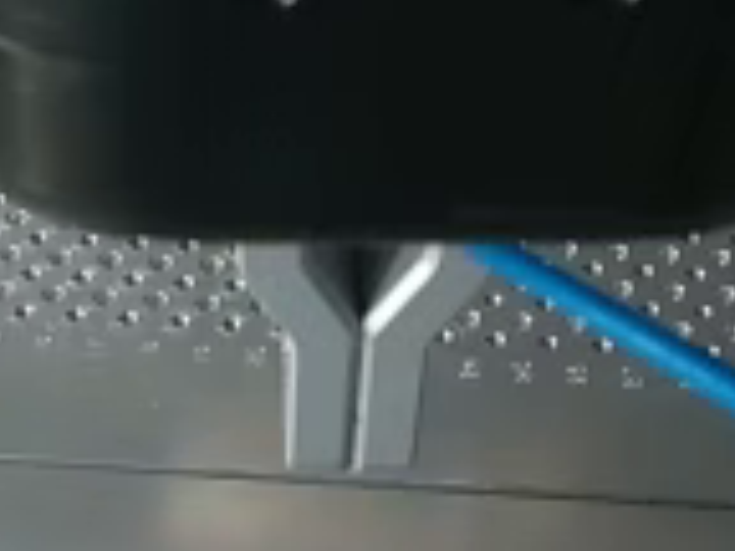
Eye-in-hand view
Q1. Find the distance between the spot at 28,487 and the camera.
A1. 0.526 m.

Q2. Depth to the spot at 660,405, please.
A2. 0.575 m.

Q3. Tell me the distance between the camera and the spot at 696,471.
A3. 0.556 m.

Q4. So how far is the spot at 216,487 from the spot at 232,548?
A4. 0.025 m.

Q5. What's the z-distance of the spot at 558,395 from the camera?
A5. 0.575 m.

